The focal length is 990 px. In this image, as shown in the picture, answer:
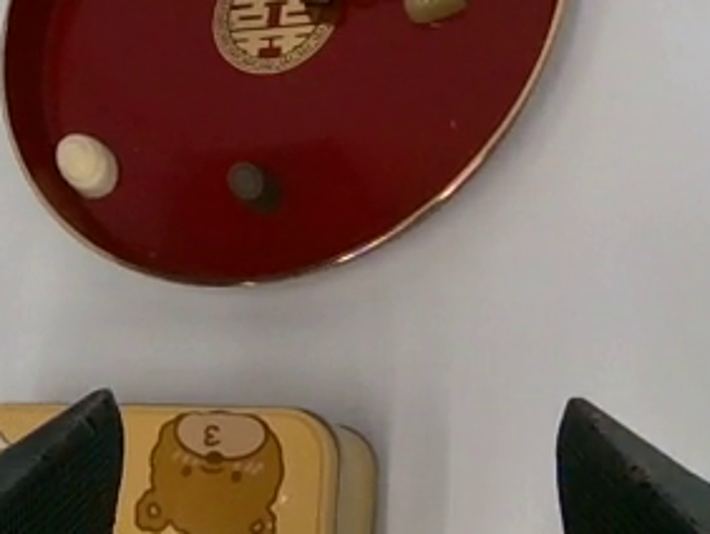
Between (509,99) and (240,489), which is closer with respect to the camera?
(240,489)

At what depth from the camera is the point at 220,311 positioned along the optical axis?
471 millimetres

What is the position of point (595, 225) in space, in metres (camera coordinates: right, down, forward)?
(0.102, -0.018, 0.422)

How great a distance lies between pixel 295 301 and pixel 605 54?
7.02 inches

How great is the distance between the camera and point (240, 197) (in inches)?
18.27

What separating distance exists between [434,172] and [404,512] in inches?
5.95

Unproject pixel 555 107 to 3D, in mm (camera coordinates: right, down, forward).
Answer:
(89, -71, 443)

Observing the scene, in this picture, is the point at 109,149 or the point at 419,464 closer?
the point at 419,464

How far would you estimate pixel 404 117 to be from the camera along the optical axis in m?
0.46

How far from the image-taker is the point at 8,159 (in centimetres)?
54.2

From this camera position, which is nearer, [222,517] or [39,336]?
[222,517]

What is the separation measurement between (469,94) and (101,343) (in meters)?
0.22

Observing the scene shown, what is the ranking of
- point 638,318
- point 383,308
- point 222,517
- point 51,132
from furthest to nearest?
1. point 51,132
2. point 383,308
3. point 638,318
4. point 222,517

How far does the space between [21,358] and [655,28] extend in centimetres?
34.5

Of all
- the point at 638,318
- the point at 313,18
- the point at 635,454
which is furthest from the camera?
the point at 313,18

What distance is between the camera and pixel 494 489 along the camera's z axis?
1.327 feet

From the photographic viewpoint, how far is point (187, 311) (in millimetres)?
477

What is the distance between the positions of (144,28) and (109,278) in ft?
0.45

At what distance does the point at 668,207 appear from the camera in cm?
41.3

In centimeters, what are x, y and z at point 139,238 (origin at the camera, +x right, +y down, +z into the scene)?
(-10.8, -1.4, 49.5)

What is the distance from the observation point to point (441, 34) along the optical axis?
467mm

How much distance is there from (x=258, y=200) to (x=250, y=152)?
3.4 centimetres

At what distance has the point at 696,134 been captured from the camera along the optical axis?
16.46 inches
